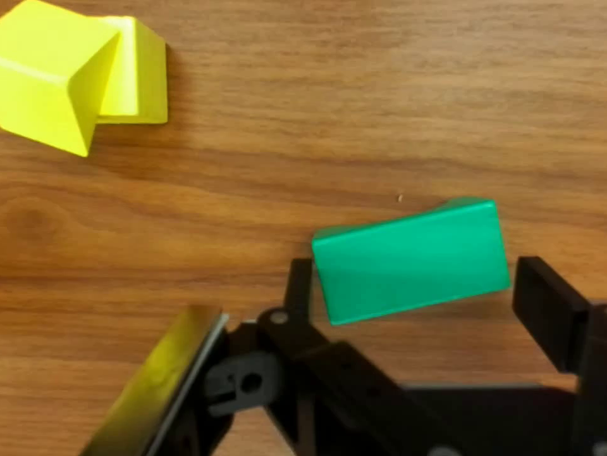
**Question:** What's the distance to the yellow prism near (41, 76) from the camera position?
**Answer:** 139 millimetres

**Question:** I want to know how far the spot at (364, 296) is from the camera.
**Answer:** 155 millimetres

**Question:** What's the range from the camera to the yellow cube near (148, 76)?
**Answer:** 167 millimetres

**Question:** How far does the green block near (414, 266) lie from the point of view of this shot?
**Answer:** 152 millimetres

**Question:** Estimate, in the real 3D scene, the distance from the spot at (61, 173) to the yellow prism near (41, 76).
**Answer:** 60 millimetres

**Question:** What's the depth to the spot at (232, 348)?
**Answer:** 114 millimetres

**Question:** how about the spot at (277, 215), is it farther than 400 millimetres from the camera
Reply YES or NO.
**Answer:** NO

